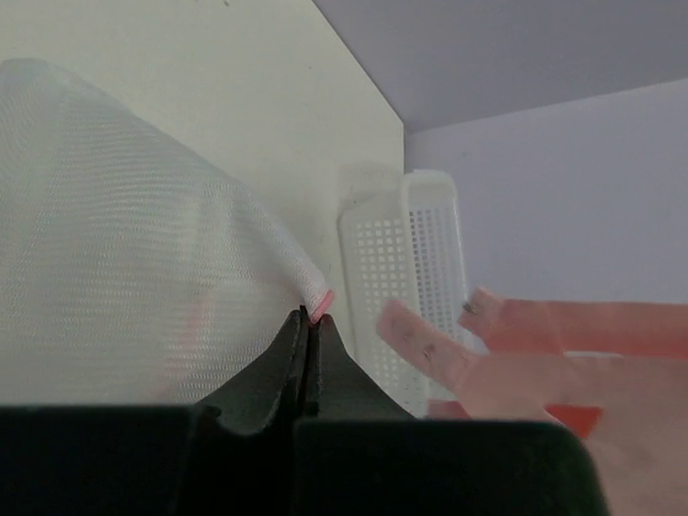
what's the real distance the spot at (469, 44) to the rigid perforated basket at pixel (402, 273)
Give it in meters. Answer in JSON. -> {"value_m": 0.361}
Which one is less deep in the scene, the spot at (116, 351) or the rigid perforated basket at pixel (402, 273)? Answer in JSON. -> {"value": "spot at (116, 351)"}
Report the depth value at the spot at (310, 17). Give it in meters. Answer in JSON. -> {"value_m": 0.591}
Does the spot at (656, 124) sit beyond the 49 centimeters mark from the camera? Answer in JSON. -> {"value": true}
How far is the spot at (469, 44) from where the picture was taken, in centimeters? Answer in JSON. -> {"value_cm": 68.4}
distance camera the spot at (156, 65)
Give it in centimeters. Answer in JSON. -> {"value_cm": 36.1}
